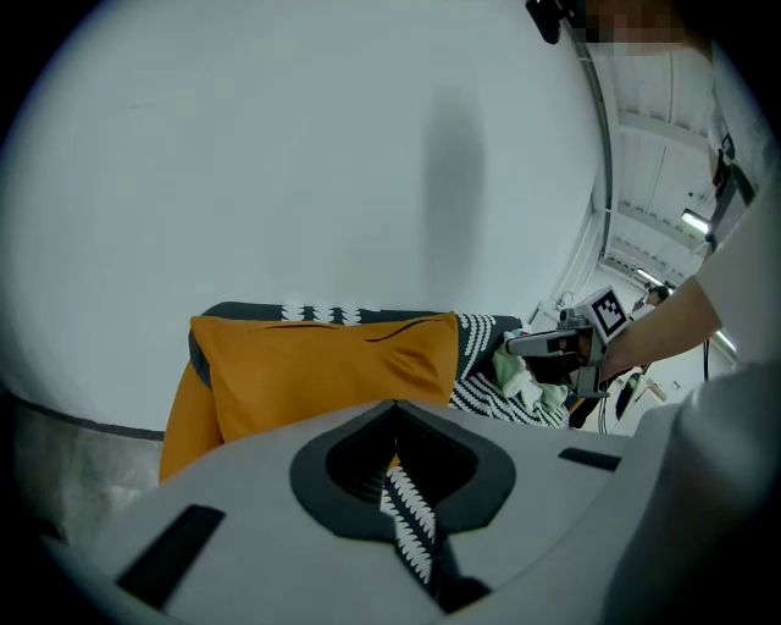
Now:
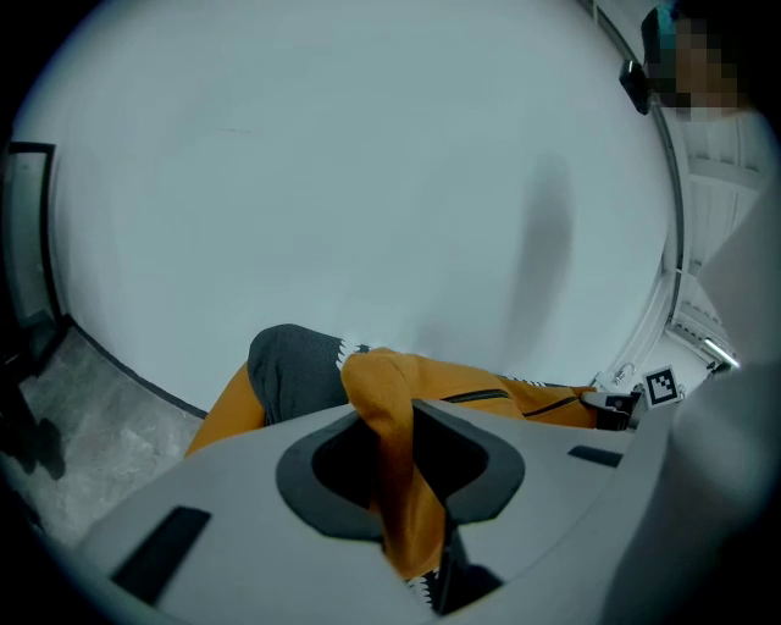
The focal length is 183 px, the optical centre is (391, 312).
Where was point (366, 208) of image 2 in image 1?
[282, 159]
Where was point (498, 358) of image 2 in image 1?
[444, 297]
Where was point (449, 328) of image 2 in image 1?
[391, 274]
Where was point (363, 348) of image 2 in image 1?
[307, 310]
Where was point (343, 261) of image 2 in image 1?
[265, 221]
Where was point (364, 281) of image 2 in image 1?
[292, 238]
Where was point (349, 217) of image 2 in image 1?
[265, 172]
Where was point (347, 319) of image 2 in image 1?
[283, 283]
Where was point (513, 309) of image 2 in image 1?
[450, 247]
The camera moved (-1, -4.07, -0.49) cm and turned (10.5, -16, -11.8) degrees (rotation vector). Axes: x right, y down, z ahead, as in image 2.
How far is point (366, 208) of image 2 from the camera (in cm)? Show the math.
Same point in image 1: (282, 159)
Lens distortion: too large to triangulate
Depth ≈ 32.1 cm
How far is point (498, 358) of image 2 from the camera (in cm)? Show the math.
Same point in image 1: (444, 297)
Lens distortion: too large to triangulate
Depth ≈ 54.4 cm
